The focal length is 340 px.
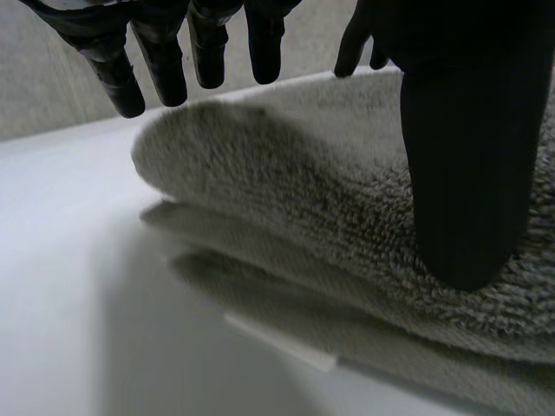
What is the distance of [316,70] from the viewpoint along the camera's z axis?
2.708 ft

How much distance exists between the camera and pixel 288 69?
0.784 metres

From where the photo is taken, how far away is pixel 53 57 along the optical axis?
537 mm

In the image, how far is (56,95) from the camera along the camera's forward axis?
0.555 meters

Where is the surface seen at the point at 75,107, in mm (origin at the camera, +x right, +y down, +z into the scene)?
(-346, -177, 575)

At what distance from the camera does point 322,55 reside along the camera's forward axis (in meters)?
0.822

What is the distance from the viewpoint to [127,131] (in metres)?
0.550

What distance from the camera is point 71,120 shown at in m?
0.576

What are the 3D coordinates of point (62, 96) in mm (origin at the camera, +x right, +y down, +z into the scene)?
(-359, -190, 560)

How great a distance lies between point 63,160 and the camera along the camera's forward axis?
0.466 m

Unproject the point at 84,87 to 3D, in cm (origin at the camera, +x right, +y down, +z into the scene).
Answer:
(-32.9, -21.1, 57.3)

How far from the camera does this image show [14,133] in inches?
21.22
